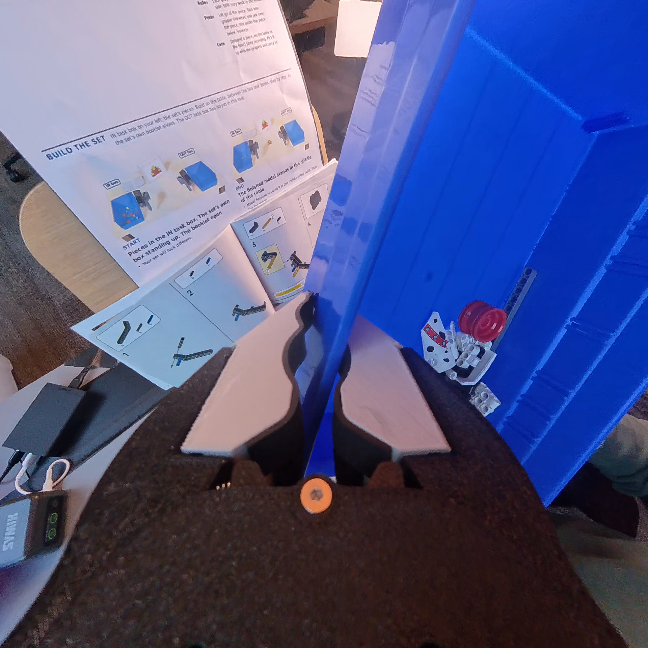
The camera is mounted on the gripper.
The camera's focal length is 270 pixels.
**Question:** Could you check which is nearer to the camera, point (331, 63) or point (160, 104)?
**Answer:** point (160, 104)

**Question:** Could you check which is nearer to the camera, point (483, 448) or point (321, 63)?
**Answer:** point (483, 448)

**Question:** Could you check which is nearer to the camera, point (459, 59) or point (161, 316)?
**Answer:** point (459, 59)

